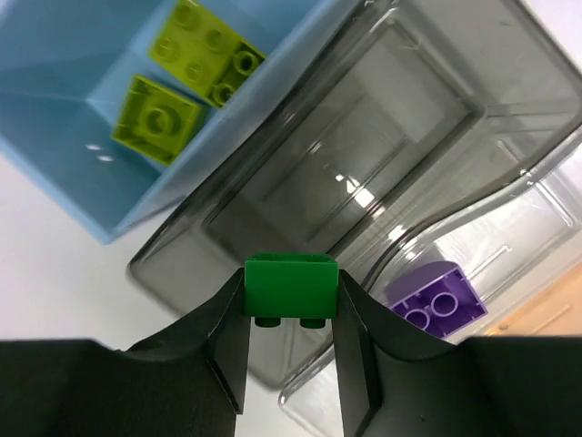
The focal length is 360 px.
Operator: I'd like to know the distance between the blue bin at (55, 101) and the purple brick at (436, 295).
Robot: Around 20.2cm.
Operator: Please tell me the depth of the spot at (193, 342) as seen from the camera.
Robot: Around 7.4cm.
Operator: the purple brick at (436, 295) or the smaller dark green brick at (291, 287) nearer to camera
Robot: The smaller dark green brick.
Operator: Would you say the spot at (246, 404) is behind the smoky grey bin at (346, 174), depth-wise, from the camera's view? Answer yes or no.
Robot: Yes.
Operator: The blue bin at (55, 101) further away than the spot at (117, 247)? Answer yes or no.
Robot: No.
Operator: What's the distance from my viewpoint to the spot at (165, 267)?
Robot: Around 20.5cm.
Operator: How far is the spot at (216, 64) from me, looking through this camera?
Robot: Around 15.6cm.
